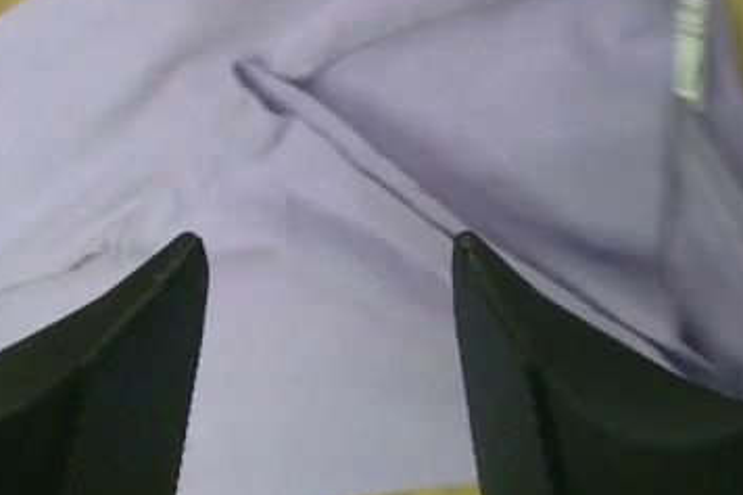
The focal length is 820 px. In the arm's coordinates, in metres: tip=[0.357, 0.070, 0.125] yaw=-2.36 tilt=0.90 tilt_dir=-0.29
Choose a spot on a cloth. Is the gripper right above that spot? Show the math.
Cloth: at (397, 42)
Spot straight below the gripper: (526, 170)
Gap right in the image ~ -0.041 m
Gap up in the image ~ 0.038 m
Image right, in the arm's axes = (cos(yaw), sin(yaw)) = (cos(-2.36), sin(-2.36)) = (-0.710, -0.704)
Image up, in the arm's axes = (-sin(yaw), cos(yaw)) = (0.704, -0.710)
Move = gap right * image right + gap up * image up = -0.041 * (-0.710, -0.704) + 0.038 * (0.704, -0.710) = (0.056, 0.002) m
Target = tip + move = (0.357, 0.070) + (0.056, 0.002) = (0.413, 0.072) m
Distance to move = sqrt(0.056**2 + 0.002**2) = 0.056 m
Lined up (within 0.02 m)? 0.056 >= 0.02, so no
